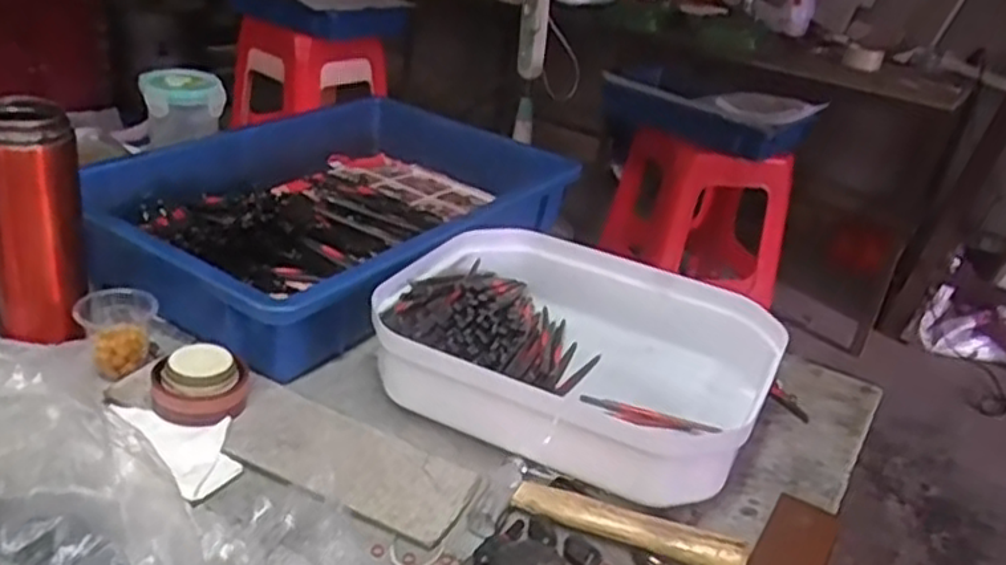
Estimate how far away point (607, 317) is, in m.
0.57
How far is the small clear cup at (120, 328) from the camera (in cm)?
58.4
